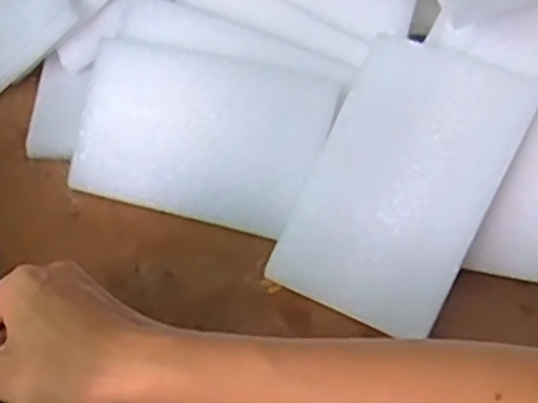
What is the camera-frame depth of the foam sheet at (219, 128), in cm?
54.2
